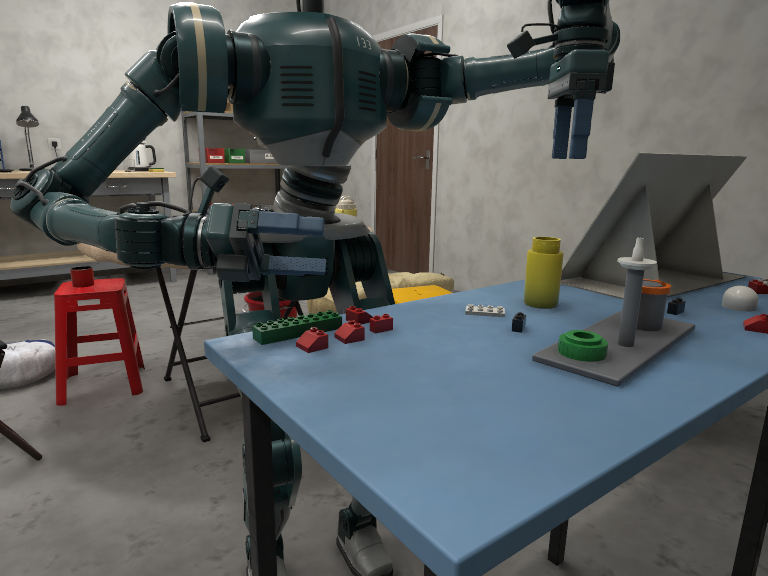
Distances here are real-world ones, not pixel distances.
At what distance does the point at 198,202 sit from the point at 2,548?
3776mm

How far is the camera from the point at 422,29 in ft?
13.273

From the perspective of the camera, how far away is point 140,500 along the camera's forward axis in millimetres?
1554

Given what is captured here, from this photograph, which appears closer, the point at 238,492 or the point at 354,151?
the point at 354,151

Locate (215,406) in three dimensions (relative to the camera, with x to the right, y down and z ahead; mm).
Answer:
(-699, 492, 2144)

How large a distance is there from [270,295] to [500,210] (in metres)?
2.858

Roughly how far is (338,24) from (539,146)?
270.2 centimetres

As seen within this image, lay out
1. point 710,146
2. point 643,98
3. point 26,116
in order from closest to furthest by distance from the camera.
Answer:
point 710,146 → point 643,98 → point 26,116

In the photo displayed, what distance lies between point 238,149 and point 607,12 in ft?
14.003

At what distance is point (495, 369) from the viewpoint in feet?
2.071

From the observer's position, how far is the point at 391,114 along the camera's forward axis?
3.537 ft

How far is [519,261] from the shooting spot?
3569 millimetres

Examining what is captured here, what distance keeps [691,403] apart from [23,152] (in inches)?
184.80

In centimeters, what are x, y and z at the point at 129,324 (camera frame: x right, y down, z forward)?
(-109.6, 15.7, 222.4)

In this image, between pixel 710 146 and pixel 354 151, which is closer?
pixel 354 151

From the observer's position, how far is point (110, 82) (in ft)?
13.645

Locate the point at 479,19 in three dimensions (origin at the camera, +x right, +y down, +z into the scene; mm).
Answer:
(660, -1855, 3569)

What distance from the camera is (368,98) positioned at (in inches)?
36.29

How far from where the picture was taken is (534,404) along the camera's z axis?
542 millimetres

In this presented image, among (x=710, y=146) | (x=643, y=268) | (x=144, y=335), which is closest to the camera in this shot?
(x=643, y=268)

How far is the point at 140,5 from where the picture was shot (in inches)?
164.32

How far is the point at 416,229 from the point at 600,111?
1.818 meters

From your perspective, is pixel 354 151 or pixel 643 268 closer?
pixel 643 268
